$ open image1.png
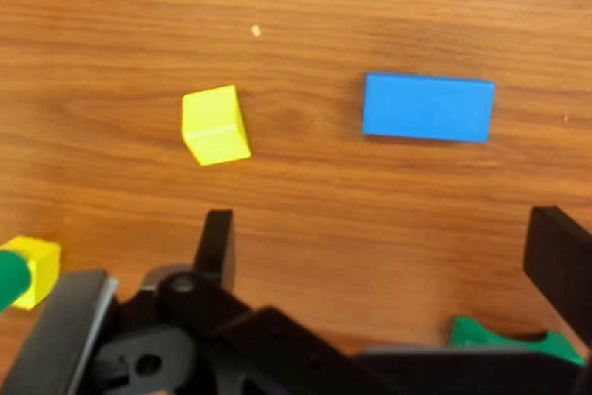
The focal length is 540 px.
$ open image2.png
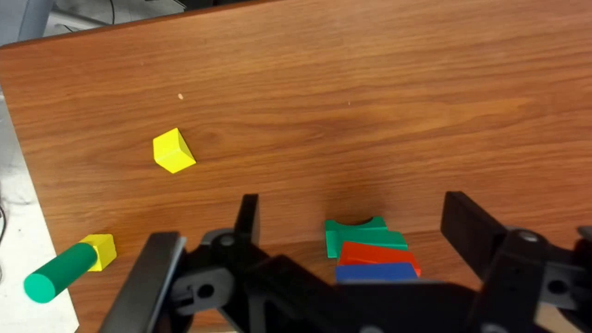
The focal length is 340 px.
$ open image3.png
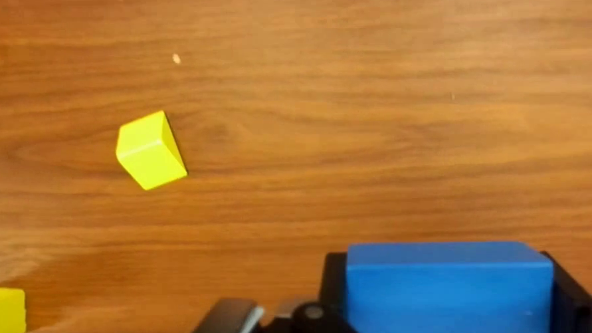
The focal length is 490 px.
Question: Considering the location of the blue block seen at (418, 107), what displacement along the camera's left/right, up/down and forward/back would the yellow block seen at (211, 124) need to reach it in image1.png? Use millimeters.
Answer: 107 mm to the right / 7 mm up / 15 mm back

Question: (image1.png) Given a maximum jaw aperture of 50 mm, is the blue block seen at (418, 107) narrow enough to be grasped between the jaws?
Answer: Yes

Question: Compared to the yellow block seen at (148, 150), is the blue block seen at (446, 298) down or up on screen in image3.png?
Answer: Down

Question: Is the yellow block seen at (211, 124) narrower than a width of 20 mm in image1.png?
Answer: No

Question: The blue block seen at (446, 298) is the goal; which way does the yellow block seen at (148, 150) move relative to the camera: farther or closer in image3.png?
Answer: Closer

